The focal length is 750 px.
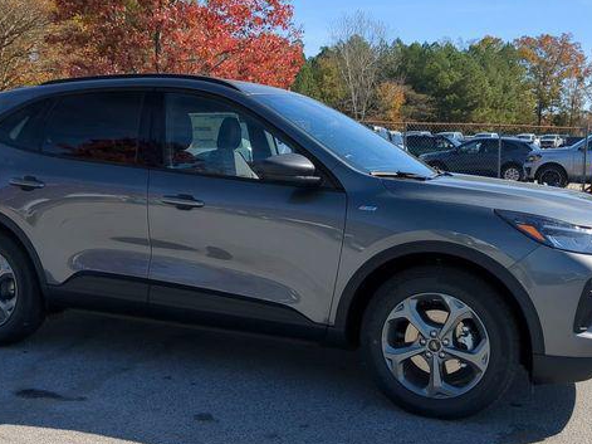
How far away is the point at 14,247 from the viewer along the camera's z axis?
4957mm

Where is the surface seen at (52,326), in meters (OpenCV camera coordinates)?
(-1.84, 0.79, 5.65)

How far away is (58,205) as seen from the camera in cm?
473

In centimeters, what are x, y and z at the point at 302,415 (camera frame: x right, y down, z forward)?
(3, 103, 401)

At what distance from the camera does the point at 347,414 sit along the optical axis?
13.2 ft

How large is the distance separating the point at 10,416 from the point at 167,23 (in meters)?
11.4

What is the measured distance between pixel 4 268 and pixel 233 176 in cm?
180

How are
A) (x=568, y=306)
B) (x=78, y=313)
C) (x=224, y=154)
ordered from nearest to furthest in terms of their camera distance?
(x=568, y=306) < (x=224, y=154) < (x=78, y=313)

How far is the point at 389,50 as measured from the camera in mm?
63565

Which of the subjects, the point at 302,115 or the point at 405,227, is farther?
the point at 302,115

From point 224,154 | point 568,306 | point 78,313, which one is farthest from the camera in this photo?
point 78,313

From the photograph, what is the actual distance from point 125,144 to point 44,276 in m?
1.02

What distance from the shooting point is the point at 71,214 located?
4696 millimetres

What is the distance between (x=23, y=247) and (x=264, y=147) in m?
1.83

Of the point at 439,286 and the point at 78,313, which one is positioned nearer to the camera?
the point at 439,286

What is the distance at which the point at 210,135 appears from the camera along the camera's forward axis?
14.8 feet

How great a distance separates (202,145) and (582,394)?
2.67 m

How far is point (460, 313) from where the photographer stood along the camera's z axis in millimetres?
3870

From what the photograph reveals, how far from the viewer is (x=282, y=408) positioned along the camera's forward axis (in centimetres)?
411

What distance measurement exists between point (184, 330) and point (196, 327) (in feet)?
3.73

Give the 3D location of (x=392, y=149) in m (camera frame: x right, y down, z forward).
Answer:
(0.65, -0.49, 5.08)

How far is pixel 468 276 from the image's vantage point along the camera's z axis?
3886 mm
